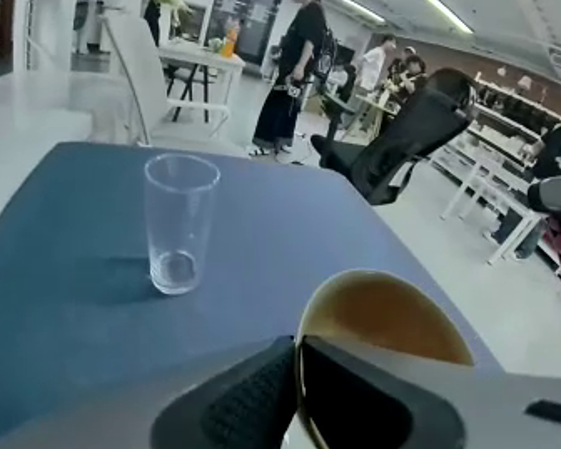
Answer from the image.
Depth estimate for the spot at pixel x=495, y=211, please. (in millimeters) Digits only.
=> 3262
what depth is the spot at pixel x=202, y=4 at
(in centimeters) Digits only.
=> 333.4
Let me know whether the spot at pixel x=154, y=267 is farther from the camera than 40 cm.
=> No.
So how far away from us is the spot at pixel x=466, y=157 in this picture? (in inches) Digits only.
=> 141.5
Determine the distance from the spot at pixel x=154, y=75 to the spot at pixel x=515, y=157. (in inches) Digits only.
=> 182.0
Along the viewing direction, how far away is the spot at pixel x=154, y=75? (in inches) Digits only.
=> 28.9
